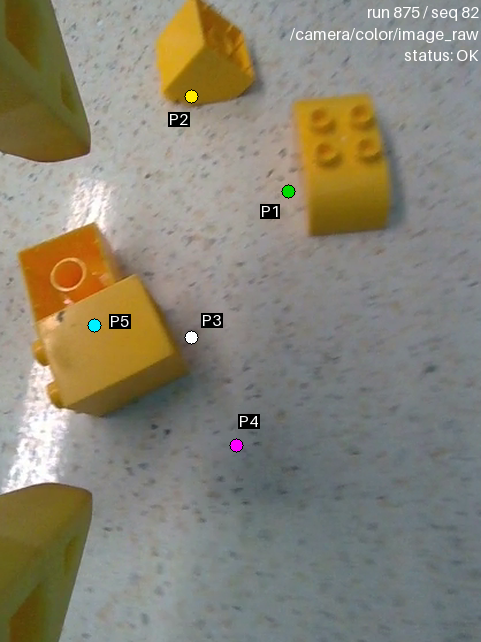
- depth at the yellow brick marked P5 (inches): 5.8
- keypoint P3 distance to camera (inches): 6.9
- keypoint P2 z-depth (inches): 8.0
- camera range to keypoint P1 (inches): 7.6
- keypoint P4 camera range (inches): 6.4
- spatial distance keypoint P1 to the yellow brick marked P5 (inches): 4.0
